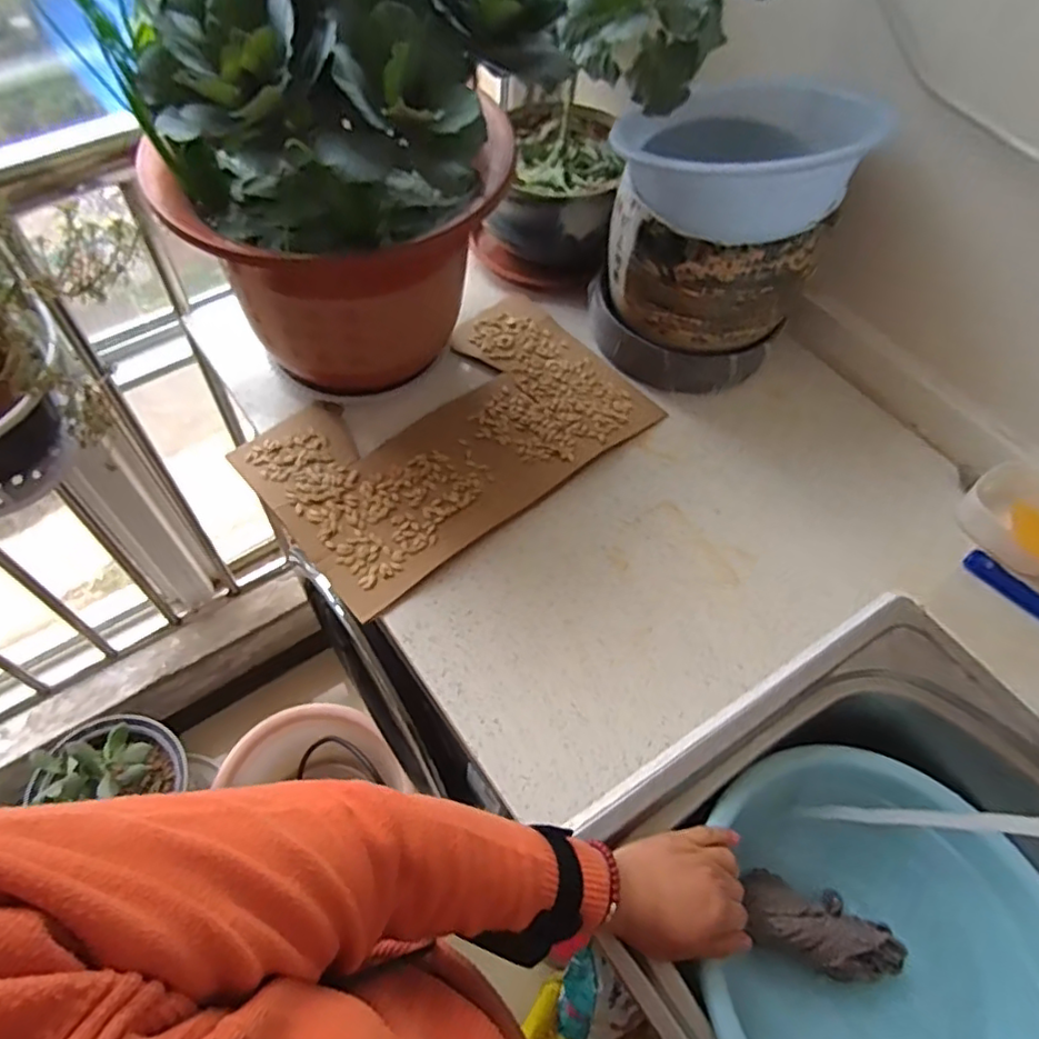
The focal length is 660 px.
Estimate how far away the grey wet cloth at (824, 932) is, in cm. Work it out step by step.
Endpoints: (743, 889), (905, 961)
Real size ≈ 15.9 cm
Apparent size = √((905 − 743)² + (961 − 889)²) = 177 px
Distance = focal length × real size / apparent size = 660 × 15.9 / 177 = 59.3 cm
